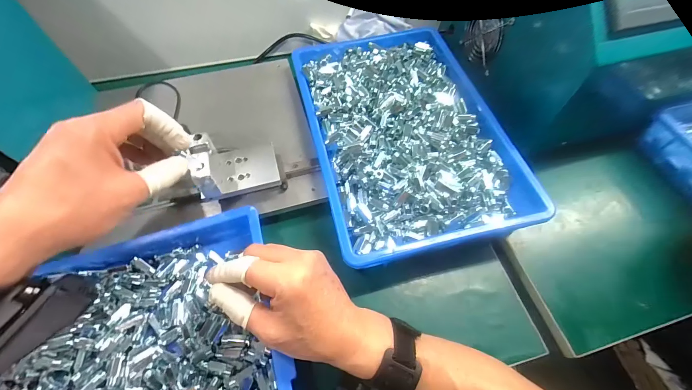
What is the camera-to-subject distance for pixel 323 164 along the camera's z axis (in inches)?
14.68

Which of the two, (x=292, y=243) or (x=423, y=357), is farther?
(x=292, y=243)

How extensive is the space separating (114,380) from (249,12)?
0.591m

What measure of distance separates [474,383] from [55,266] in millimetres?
427

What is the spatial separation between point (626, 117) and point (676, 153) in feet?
0.293

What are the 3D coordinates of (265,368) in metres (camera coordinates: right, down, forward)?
(-0.081, 0.174, 0.304)

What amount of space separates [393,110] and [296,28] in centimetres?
33.2

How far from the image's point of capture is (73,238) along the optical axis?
202mm

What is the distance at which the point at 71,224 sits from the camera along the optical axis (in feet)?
0.649

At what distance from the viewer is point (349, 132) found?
40.0 centimetres

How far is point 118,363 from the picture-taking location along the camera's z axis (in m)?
0.297

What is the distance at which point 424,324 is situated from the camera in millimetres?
337

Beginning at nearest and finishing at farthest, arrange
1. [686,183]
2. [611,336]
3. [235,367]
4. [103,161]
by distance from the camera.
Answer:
[103,161]
[235,367]
[611,336]
[686,183]

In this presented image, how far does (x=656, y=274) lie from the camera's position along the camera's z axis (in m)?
0.369

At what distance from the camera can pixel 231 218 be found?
0.362 m

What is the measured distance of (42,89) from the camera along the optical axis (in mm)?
389

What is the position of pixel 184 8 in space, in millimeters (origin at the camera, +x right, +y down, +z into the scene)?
(-281, -324, 526)

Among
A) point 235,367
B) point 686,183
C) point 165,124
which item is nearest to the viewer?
point 165,124

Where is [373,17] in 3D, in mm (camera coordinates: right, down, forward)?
(47, -306, 525)

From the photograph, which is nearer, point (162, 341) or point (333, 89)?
point (162, 341)

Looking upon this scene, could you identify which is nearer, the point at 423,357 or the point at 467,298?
the point at 423,357

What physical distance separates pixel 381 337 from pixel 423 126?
0.272 m

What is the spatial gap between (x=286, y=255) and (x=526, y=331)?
27.5cm
